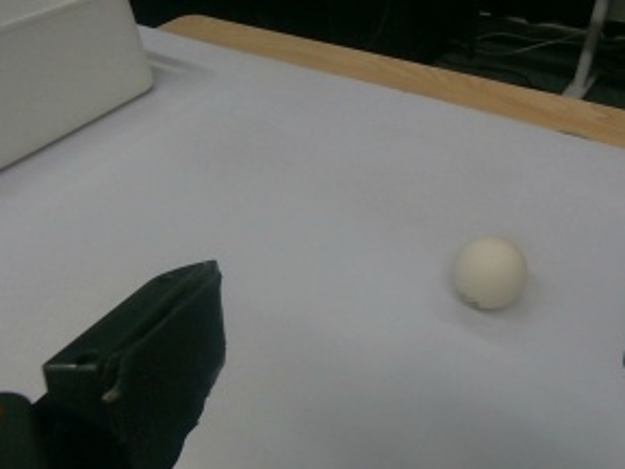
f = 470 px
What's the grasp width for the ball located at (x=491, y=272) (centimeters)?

Somewhere near 4.1 centimeters.

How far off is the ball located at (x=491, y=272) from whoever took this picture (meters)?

The depth is 0.243 meters.

